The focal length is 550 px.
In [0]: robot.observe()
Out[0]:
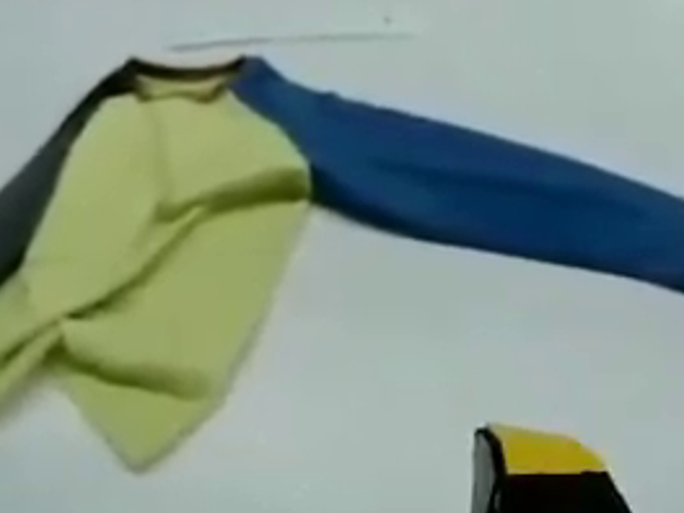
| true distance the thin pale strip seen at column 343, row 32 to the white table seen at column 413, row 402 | 43.0 cm |
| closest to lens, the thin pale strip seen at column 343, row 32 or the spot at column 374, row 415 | the spot at column 374, row 415 |
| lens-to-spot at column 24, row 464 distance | 26.2 cm |
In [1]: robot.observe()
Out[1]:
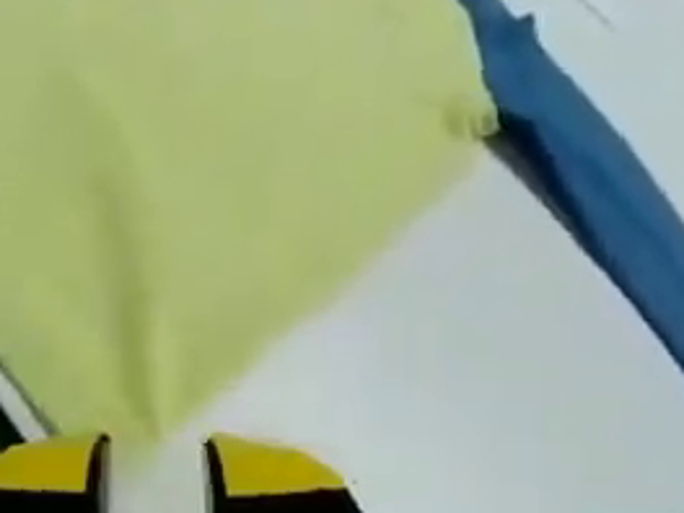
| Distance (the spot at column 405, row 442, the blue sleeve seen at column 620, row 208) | 20.5 cm |
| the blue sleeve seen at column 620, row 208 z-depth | 30.1 cm |
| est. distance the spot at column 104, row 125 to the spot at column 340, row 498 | 17.6 cm |
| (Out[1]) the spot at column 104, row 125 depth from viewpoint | 20.2 cm |
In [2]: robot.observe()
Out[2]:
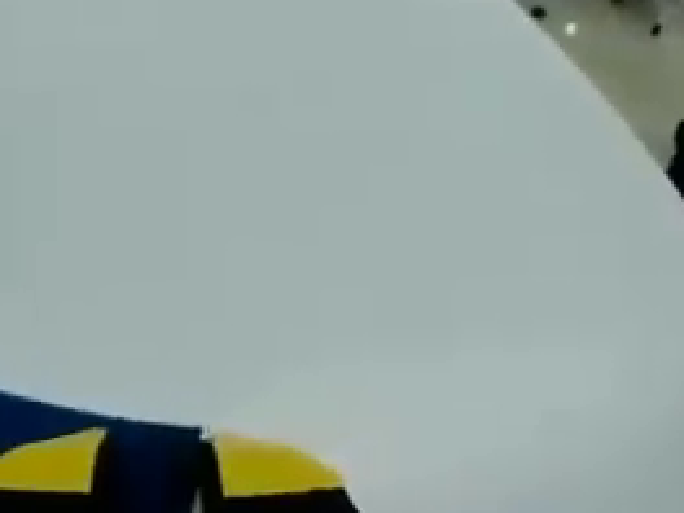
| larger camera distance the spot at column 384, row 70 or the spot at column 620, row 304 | the spot at column 384, row 70 |
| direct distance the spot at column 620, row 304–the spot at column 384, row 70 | 13.9 cm |
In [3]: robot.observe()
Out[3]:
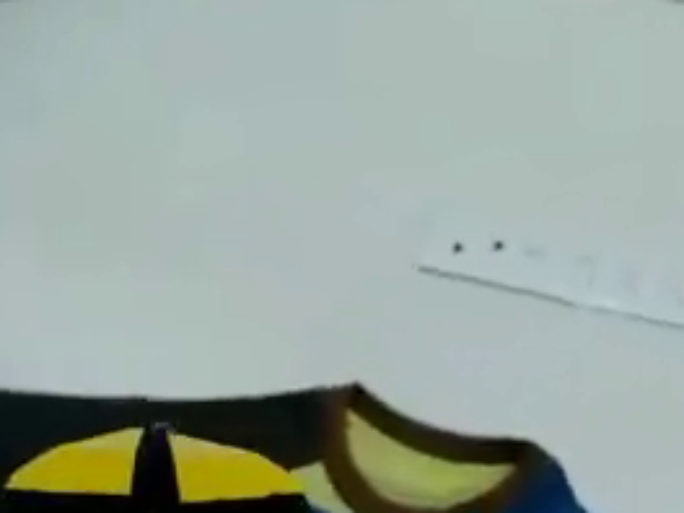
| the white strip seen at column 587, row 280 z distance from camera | 40.1 cm |
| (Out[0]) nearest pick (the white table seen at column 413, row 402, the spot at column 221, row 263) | the white table seen at column 413, row 402 |
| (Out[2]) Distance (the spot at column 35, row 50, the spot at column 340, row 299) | 20.2 cm |
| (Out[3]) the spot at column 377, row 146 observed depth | 52.9 cm |
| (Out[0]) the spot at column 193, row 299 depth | 33.8 cm |
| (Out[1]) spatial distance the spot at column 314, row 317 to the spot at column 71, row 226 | 9.3 cm |
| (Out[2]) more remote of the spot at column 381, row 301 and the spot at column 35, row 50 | the spot at column 35, row 50 |
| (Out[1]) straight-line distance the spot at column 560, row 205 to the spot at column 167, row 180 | 20.7 cm |
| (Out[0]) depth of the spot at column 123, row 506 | 25.0 cm |
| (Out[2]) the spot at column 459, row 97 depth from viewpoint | 22.6 cm |
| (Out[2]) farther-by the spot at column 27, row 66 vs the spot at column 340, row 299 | 6.6 cm |
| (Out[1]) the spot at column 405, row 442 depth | 18.7 cm |
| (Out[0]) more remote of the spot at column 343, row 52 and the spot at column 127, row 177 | the spot at column 343, row 52 |
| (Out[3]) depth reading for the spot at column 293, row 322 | 39.9 cm |
